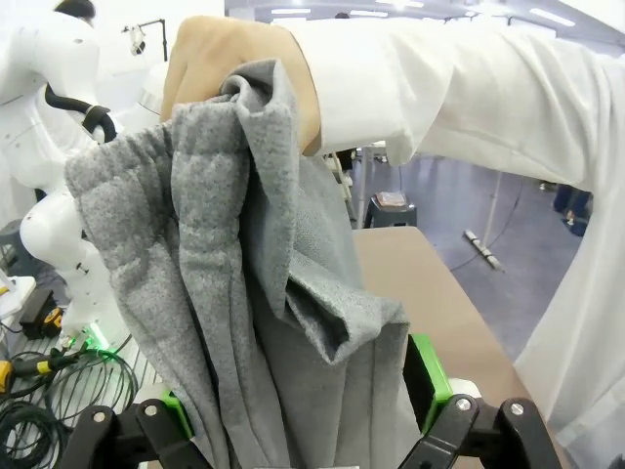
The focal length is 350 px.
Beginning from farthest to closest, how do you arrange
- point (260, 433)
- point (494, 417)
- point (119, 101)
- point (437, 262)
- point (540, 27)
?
point (540, 27) > point (119, 101) > point (437, 262) > point (260, 433) > point (494, 417)

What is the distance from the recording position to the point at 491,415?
8.8 cm

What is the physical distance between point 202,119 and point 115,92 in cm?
282.9

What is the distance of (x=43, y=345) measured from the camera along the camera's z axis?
70.7cm

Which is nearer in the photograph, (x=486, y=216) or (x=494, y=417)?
(x=494, y=417)

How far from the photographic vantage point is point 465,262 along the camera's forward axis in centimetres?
227.7

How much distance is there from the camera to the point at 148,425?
0.269 feet

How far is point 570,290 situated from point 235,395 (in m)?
0.470

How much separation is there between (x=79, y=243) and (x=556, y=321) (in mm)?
858

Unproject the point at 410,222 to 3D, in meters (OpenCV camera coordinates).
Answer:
(0.605, -0.132, 2.131)

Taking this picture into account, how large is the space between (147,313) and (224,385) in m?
0.031

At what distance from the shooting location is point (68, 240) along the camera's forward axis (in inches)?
22.89

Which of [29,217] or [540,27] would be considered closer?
[29,217]

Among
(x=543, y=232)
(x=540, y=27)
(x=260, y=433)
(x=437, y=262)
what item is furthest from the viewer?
(x=540, y=27)

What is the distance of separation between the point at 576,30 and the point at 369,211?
4.351m

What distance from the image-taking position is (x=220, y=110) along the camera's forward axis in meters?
0.082

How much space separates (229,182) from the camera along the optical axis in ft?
0.285

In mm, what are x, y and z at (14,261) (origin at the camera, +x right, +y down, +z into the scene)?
(-2439, 144, 2148)

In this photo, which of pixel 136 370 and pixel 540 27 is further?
pixel 540 27

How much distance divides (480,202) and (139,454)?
11.323 feet

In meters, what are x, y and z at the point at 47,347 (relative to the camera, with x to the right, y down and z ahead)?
(-0.688, 0.268, 0.706)

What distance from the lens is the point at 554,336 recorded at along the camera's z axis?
421 millimetres

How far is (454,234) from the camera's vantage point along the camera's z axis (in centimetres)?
260.1
